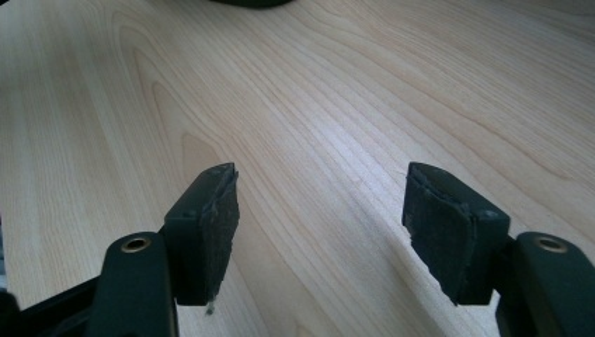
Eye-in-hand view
What's the distance to point <480, 80> from the camera position?
(a) 16 centimetres (b) 7 centimetres
(a)
From this vantage point, how far off is point <310, 197>?
(a) 7 centimetres (b) 15 centimetres (c) 11 centimetres
(b)
Is point <83, 89> further away from the camera than point <201, 247>?
(a) No (b) Yes
(b)
Report the point-to-point distance between point <480, 80> and point <310, 197>.
(a) 20 centimetres (b) 6 centimetres (c) 11 centimetres
(c)
